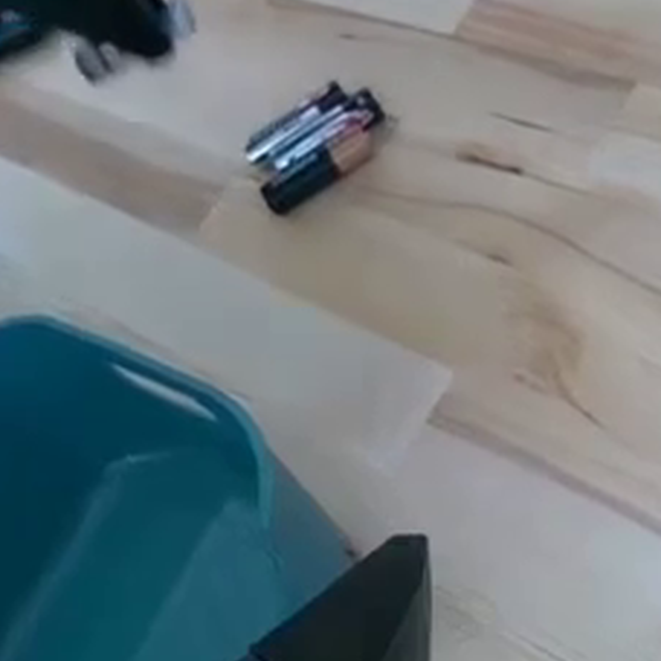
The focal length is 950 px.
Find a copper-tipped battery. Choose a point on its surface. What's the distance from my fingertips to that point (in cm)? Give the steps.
Where the fingertips would meet: pixel (558, 584), depth ≈ 10.9 cm
Copper-tipped battery: pixel (343, 155), depth ≈ 38.6 cm
Forward = object depth - fingertip depth = 38.6 - 10.9 = 27.7 cm
Right of the fingertips ≈ -6.1 cm
Down from the fingertips ≈ -12.8 cm
Distance = √(forward² + right² + down²) = √(27.7² + (-6.1)² + (-12.8)²) = 31.1 cm
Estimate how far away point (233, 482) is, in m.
0.340
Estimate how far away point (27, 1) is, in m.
0.263
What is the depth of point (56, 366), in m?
0.312
